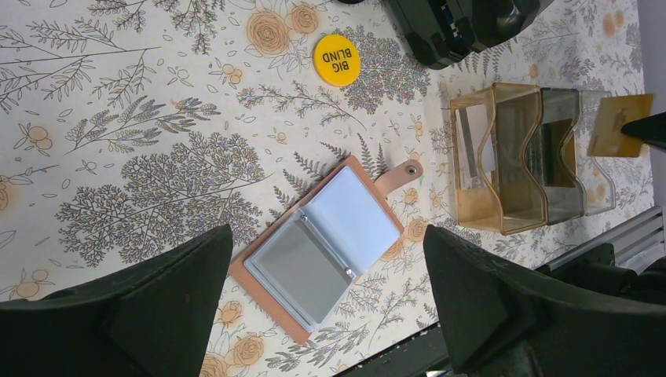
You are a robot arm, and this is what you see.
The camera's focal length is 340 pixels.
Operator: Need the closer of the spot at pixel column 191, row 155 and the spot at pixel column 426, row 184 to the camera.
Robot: I'd say the spot at pixel column 191, row 155.
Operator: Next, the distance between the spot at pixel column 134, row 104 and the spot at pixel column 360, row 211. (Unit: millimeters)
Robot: It's about 211 mm.
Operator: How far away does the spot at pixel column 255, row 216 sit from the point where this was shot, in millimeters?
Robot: About 299 mm.
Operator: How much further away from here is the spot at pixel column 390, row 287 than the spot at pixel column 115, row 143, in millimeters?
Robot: My estimate is 118 mm.
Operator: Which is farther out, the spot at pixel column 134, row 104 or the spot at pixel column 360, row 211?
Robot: That's the spot at pixel column 360, row 211.
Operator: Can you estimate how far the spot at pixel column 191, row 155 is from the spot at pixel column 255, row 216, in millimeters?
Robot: Estimated: 74 mm.
